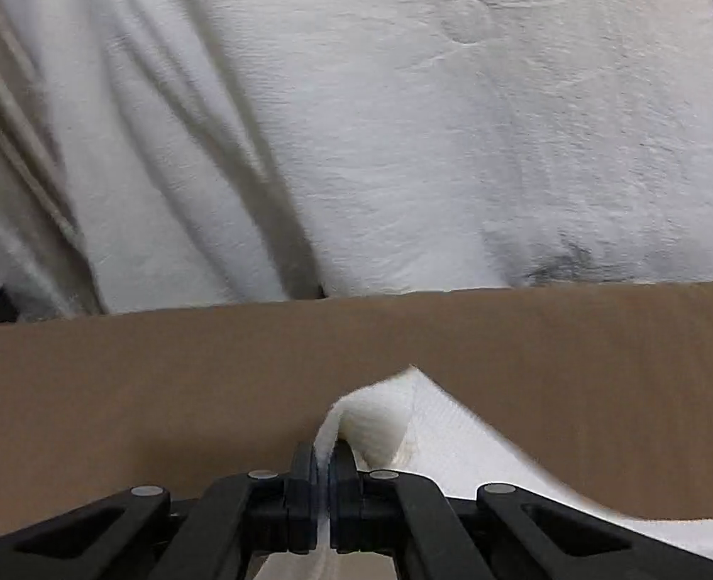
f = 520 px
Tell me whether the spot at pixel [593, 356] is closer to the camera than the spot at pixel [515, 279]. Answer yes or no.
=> yes
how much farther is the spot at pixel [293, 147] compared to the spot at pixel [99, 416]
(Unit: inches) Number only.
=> 2.5
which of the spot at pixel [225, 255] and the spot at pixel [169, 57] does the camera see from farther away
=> spot at pixel [225, 255]
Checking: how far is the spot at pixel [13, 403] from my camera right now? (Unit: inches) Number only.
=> 17.4
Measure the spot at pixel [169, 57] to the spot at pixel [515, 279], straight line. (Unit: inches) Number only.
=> 15.6
